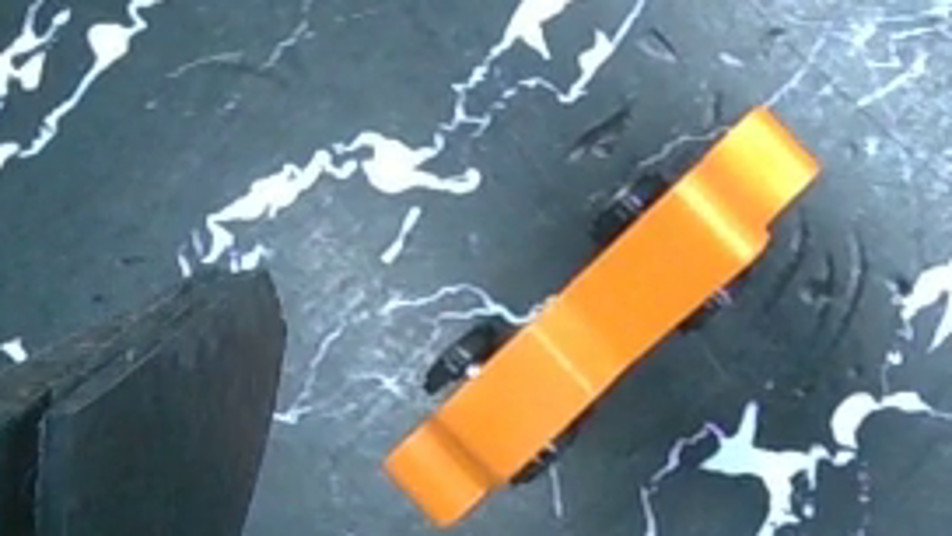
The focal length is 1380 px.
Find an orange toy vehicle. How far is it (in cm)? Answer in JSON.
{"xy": [677, 239], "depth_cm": 20.0}
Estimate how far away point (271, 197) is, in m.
0.247
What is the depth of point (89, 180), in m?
0.248
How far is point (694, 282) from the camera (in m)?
0.201
